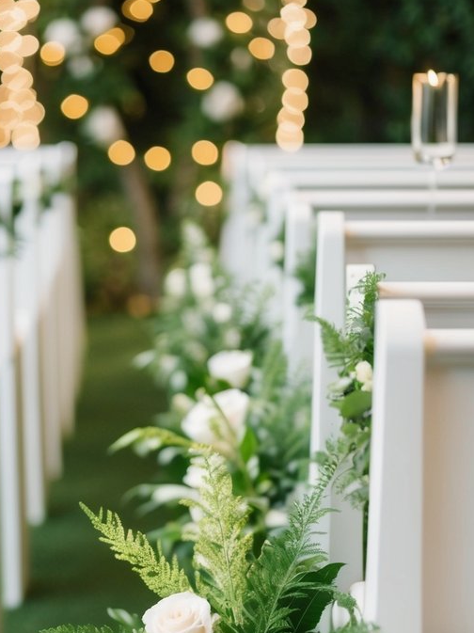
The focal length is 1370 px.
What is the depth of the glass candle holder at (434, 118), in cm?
283.2
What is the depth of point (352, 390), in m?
1.631
